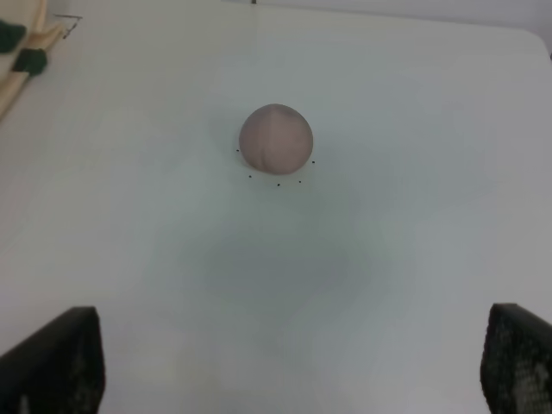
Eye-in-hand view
[request] Quick one: depth of the spot at pixel (466, 166)? (Unit: m)
[reply] 0.489
[request] Guess how far the spot at pixel (71, 42) is from the lens. (Unit: m)
[reply] 0.603
[request] Guess how far the spot at pixel (67, 298) is from the lens. (Unit: m)
[reply] 0.393
[request] hey which is further back, the spot at pixel (427, 211) or the spot at pixel (124, 67)
[reply] spot at pixel (124, 67)
[request] how far away is the spot at pixel (335, 132) from the camera in this shot
(Unit: m)
[reply] 0.517
[request] How far does the spot at pixel (297, 307) lie from the point of view of this shot? (Unit: m)
[reply] 0.392
[request] Measure the straight-line distance from the spot at pixel (67, 298) to the spot at pixel (297, 307). (Unit: m)
[reply] 0.172
